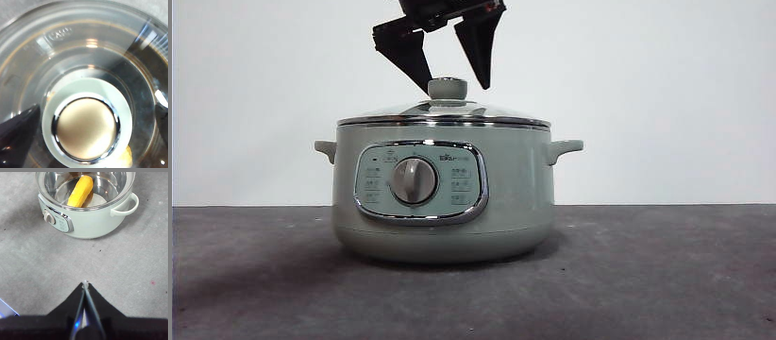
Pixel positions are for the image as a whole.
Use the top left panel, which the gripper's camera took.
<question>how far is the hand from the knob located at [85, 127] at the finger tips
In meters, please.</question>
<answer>0.015</answer>
